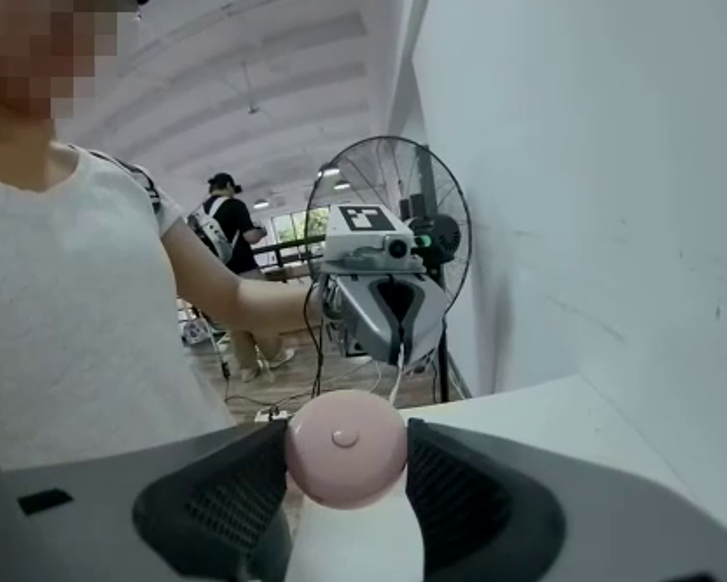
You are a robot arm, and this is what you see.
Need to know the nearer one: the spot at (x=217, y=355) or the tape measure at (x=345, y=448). The tape measure at (x=345, y=448) sits closer.
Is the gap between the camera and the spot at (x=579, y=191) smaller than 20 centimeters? No
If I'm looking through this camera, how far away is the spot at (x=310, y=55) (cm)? About 251 centimeters from the camera.
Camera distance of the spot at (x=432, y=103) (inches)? 47 inches, roughly.
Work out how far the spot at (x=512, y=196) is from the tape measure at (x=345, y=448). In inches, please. Straight line: 32 inches.
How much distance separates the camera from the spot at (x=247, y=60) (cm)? It's about 236 centimeters away.
